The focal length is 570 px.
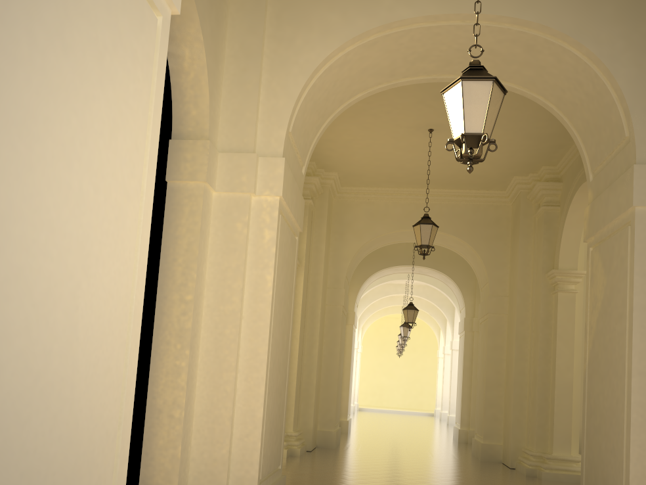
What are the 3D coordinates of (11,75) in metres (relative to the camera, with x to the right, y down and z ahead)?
(-1.02, -0.54, 1.97)

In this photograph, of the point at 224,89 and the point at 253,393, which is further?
the point at 224,89

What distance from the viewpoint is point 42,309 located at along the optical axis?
209 cm

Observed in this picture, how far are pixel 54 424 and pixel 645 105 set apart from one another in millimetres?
6186

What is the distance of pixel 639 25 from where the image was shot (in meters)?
6.30

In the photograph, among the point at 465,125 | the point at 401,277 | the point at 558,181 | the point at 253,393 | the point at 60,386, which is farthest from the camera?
the point at 401,277

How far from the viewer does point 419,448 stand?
49.3 feet

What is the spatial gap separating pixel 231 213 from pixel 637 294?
4169 millimetres

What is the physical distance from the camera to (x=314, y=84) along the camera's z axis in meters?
6.82

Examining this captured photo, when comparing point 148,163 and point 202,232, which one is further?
point 202,232

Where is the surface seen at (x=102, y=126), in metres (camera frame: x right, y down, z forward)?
(-0.95, -0.49, 2.56)

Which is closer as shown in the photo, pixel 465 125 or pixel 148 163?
pixel 148 163

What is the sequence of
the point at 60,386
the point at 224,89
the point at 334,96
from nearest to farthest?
the point at 60,386 → the point at 224,89 → the point at 334,96

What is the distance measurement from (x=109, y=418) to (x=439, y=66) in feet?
20.7

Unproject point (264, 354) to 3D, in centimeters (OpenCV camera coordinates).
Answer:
(-61, 116, 591)

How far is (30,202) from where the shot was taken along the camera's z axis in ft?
6.72

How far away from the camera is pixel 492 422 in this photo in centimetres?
1339

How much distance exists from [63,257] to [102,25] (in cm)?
102

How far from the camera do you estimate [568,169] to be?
12270mm

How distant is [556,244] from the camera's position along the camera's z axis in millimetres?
12338

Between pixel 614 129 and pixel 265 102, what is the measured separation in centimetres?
379

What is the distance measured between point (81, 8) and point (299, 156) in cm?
500

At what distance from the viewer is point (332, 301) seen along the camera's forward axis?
14.5m
